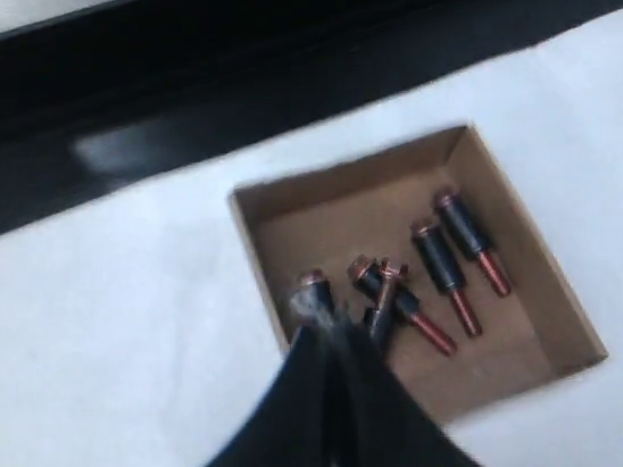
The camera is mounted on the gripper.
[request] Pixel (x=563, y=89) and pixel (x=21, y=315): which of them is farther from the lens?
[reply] pixel (x=563, y=89)
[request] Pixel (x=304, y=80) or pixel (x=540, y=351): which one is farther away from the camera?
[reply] Pixel (x=304, y=80) lies farther out.
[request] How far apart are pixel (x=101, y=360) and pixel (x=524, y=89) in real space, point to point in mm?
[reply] My estimate is 323 mm.
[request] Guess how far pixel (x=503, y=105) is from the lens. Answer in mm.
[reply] Somewhere near 380 mm.
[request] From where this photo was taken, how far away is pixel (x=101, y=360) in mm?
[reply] 316 mm.
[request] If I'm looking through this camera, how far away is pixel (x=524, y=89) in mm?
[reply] Pixel (x=524, y=89) sits about 384 mm away.
